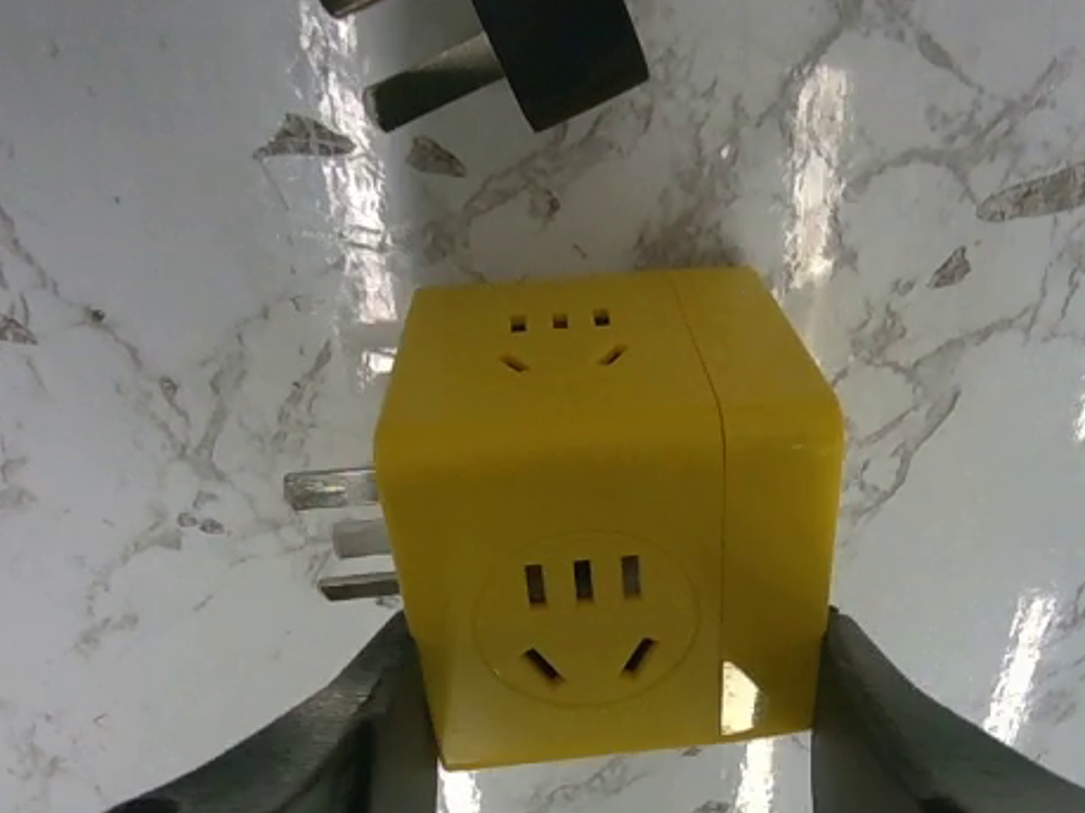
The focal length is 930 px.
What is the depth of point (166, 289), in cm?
15.4
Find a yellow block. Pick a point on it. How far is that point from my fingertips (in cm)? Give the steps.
Where the fingertips would meet: pixel (634, 636), depth ≈ 14.9 cm
Yellow block: pixel (608, 452), depth ≈ 11.4 cm
Ahead = object depth - fingertip depth = 11.4 - 14.9 = -3.5 cm
Right of the fingertips ≈ -0.3 cm
Down from the fingertips ≈ -2.7 cm
Straight-line distance = √(ahead² + right² + down²) = √((-3.5)² + (-0.3)² + (-2.7)²) = 4.4 cm
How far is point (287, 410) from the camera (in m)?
0.168
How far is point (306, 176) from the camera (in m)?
0.147
